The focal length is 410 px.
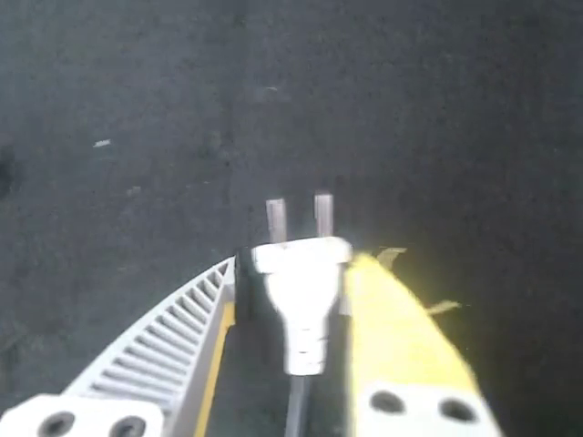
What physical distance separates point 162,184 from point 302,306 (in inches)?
2.27

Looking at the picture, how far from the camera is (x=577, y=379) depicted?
114 mm

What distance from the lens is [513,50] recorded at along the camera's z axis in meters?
0.117

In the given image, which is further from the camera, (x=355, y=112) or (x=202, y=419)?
(x=355, y=112)

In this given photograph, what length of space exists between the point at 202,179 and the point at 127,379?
6.3 cm

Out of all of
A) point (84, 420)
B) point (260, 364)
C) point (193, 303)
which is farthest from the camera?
point (260, 364)

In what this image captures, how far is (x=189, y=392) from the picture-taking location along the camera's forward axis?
83 mm

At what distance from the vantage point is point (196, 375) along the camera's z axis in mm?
88

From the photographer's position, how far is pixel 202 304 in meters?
0.108

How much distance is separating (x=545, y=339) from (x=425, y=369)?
0.173 feet

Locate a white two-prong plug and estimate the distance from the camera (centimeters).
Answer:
[301,291], 11.2 centimeters

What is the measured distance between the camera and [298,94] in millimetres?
124

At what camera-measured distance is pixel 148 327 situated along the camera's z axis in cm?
9.7

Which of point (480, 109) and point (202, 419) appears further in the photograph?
point (480, 109)

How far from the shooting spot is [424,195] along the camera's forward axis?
0.119m

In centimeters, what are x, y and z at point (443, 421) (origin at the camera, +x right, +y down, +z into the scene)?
(2.8, 3.6, 7.1)

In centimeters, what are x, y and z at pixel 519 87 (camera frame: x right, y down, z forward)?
(6.7, -3.5, 11.7)

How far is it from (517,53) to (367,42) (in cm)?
4.2
